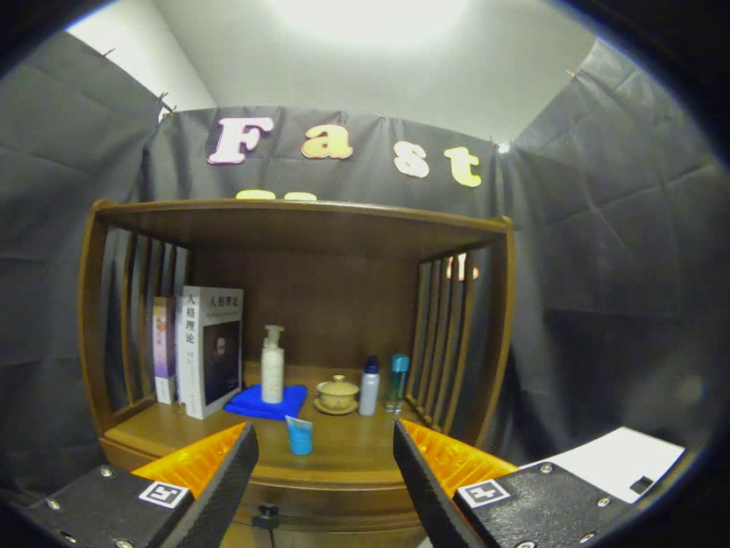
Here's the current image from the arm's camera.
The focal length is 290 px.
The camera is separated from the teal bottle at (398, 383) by 22 in.
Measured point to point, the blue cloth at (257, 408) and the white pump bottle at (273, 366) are 4 in apart.
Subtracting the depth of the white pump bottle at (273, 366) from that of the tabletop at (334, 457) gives -6 in.
